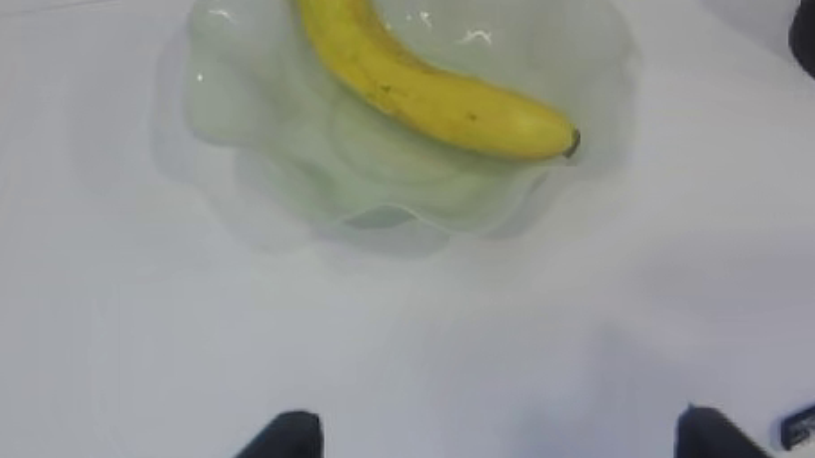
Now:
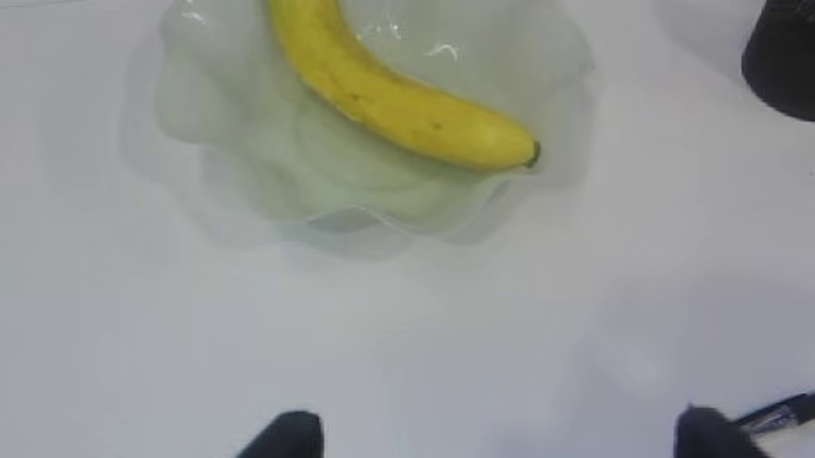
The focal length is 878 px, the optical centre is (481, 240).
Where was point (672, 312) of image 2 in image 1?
[723, 303]
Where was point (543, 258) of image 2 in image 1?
[586, 250]
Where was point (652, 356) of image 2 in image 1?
[703, 350]
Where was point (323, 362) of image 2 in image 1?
[362, 364]
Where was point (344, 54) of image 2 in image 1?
[374, 46]
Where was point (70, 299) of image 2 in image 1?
[107, 306]
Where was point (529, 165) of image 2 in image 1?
[568, 154]
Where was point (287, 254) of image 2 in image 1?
[323, 254]
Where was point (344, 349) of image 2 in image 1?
[384, 351]
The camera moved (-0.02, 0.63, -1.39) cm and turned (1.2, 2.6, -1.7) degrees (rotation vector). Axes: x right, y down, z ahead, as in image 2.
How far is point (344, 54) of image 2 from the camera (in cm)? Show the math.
Match in image 1: (374, 46)
Lens distortion: small
Without the rotation = (374, 46) rotated by (-1.2, -2.6, 1.7) degrees = (339, 60)
Disparity in y = 60 − 54 = 6 px, too small to triangulate
Depth by eye ≈ 45.8 cm
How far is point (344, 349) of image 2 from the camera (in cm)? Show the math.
Match in image 1: (384, 351)
Lens distortion: small
Without the rotation = (384, 351) rotated by (-1.2, -2.6, 1.7) degrees = (340, 367)
Disparity in y = 367 − 349 = 18 px
Pixels from centre = 367 − 240 = 127 px
Depth = (focal length × move down − pixels from centre × move ahead) ÷ disparity = (878 × 0.63 − 127 × (-1.39)) ÷ 18 = (553.14 − (-176.53)) ÷ 18 = 729.67 ÷ 18 = 40.5 cm
